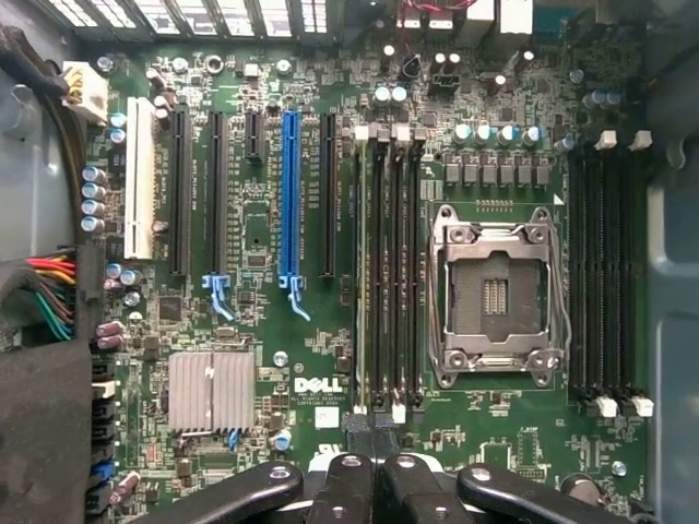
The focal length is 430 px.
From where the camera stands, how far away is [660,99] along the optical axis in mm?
243

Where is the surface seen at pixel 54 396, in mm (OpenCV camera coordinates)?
(-130, 57, 187)

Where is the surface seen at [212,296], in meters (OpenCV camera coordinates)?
(-0.072, 0.016, 0.228)

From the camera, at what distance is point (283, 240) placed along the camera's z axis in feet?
0.78

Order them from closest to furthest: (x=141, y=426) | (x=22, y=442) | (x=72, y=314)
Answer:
(x=22, y=442) → (x=72, y=314) → (x=141, y=426)

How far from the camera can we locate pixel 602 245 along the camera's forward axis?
0.824 feet

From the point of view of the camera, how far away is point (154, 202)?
0.796 ft

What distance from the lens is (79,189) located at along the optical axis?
0.782ft

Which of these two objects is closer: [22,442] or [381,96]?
[22,442]

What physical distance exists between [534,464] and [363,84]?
24.3 centimetres

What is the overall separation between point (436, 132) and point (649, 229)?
140mm

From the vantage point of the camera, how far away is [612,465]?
251mm

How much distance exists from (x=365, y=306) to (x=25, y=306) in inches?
6.50

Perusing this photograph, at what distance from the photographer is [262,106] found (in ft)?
0.81

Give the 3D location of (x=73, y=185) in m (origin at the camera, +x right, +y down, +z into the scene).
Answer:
(-0.153, -0.046, 0.238)

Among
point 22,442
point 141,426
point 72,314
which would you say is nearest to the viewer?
point 22,442

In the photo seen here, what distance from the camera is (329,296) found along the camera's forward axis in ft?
0.81

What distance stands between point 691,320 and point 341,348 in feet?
0.61

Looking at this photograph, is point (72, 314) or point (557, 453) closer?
point (72, 314)

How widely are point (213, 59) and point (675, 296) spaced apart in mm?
291

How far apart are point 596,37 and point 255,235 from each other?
0.23 meters

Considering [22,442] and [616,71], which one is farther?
[616,71]

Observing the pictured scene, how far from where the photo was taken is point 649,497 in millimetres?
248
